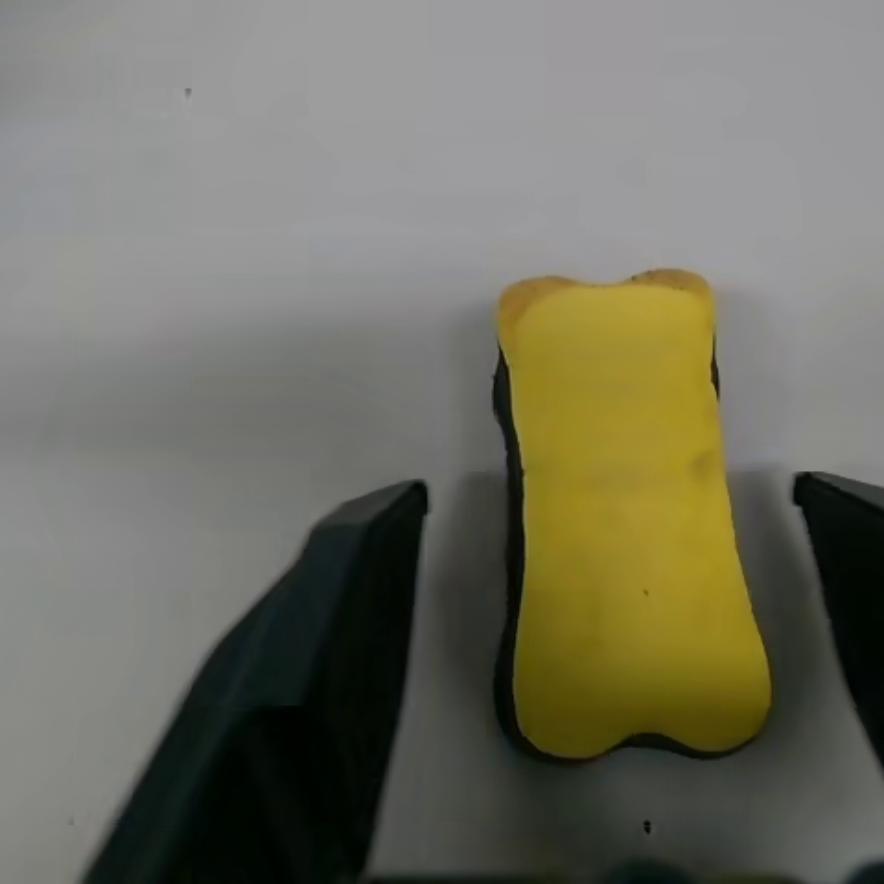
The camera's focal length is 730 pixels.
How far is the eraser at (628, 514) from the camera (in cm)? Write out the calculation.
Physical span ≈ 6.7 cm
Endpoints: (621, 282), (635, 744)
Span in pixels = √((635 - 621)² + (744 - 282)²) = 462 px
Depth = focal length · physical span / span in pixels = 730 · 6.7 / 462 = 10.6 cm
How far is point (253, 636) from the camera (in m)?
0.066
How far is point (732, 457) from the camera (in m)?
0.121
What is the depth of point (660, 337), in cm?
10.9
